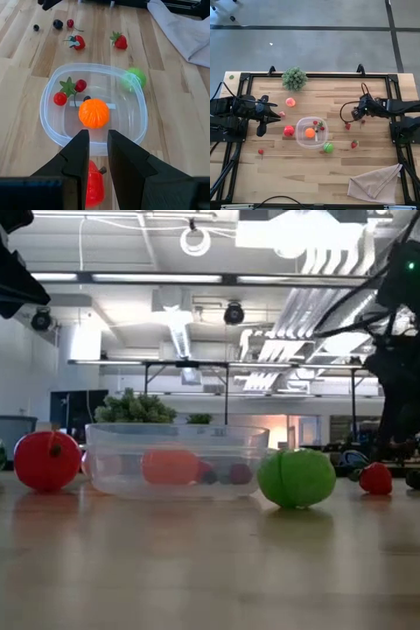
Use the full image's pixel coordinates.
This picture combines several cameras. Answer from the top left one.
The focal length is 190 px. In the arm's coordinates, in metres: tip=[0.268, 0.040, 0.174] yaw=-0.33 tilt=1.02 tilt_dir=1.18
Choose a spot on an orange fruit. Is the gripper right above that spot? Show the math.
Orange fruit: at (94, 112)
Spot straight below the gripper: (78, 206)
Gap right in the image ~ 0.021 m
Gap up in the image ~ 0.134 m
Image right, in the arm's axes = (cos(yaw), sin(yaw)) = (cos(-0.33), sin(-0.33)) = (0.946, -0.324)
Image up, in the arm's axes = (-sin(yaw), cos(yaw)) = (0.324, 0.946)
Move = gap right * image right + gap up * image up = 0.021 * (0.946, -0.324) + 0.134 * (0.324, 0.946) = (0.063, 0.120) m
New position = tip + move = (0.268, 0.040) + (0.063, 0.120) = (0.331, 0.160) m
Length of the move = sqrt(0.063**2 + 0.120**2) = 0.136 m
Lined up (within 0.02 m)? 0.136 >= 0.02, so no
